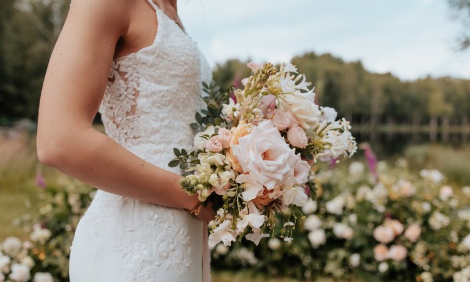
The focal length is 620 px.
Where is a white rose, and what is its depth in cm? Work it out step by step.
Position in the image: (266, 155)
Edge pixels: (249, 133), (285, 180)
Apparent size = √((285 - 249)² + (180 - 133)²) = 59 px
Physical size ≈ 8.5 cm
Depth = focal length × physical size / apparent size = 620 × 8.5 / 59 = 89.3 cm
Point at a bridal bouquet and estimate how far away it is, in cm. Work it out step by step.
Position in the image: (261, 153)
Edge pixels: (210, 245), (304, 76)
Apparent size = √((304 - 210)² + (245 - 76)²) = 193 px
Physical size ≈ 29.9 cm
Depth = focal length × physical size / apparent size = 620 × 29.9 / 193 = 96.1 cm
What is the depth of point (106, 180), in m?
0.875
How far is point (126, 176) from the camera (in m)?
0.881
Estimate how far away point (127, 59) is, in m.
0.949
